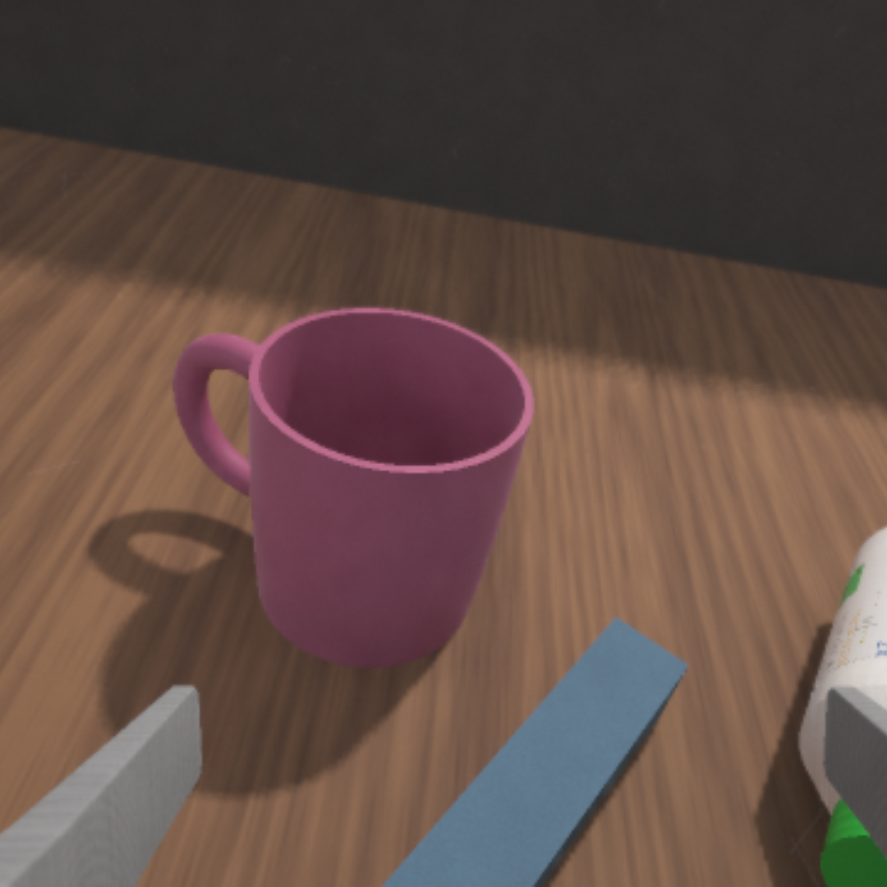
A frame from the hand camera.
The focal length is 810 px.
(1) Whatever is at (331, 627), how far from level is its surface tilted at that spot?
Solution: approx. 86°
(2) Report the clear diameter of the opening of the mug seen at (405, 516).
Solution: approx. 7 cm
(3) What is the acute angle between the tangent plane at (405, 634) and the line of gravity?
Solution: approx. 4°
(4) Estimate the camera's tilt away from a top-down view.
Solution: approx. 52°
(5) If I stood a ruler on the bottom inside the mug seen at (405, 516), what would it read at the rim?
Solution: approx. 7 cm
